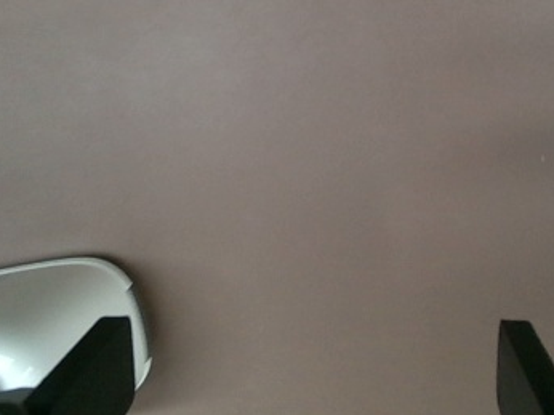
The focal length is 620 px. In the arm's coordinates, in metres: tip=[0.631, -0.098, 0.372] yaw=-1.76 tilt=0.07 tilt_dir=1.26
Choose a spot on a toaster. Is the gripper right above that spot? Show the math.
Toaster: at (15, 314)
Where the gripper would land: (372, 159)
Offset right in the picture ≈ -0.255 m
Offset up in the picture ≈ -0.096 m
Picture right, in the arm's axes = (cos(yaw), sin(yaw)) = (cos(-1.76), sin(-1.76)) = (-0.188, -0.982)
Picture up, in the arm's axes = (-sin(yaw), cos(yaw)) = (0.982, -0.188)
Move = offset right · picture right + offset up · picture up = -0.255 · (-0.188, -0.982) + (-0.096) · (0.982, -0.188) = (-0.046, 0.268) m
New position = tip + move = (0.631, -0.098) + (-0.046, 0.268) = (0.585, 0.170) m
Distance to move = √((-0.046)² + 0.268²) = 0.272 m
Lined up (within 0.02 m)? 0.272 ≥ 0.02, so no
